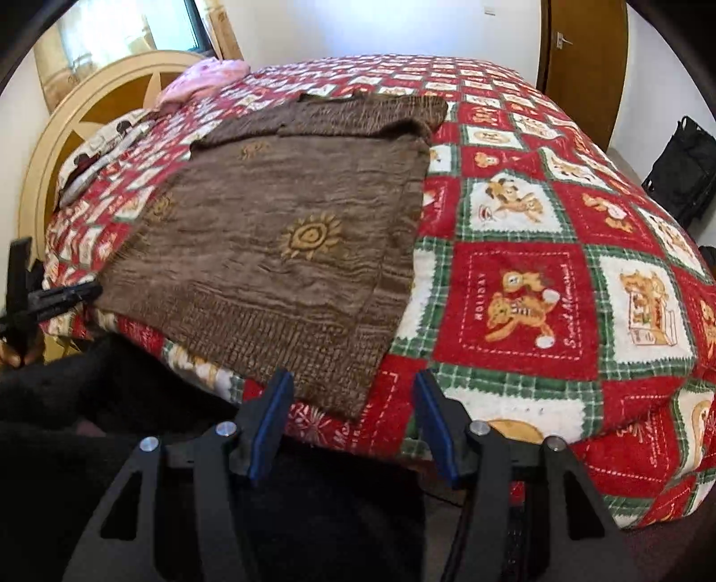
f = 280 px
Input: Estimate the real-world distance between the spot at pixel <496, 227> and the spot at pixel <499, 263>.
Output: Just about 3.5 cm.
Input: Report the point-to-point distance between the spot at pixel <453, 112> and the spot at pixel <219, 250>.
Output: It comes to 43.7 cm.
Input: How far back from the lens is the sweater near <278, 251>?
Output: It's roughly 21.6 cm from the lens.
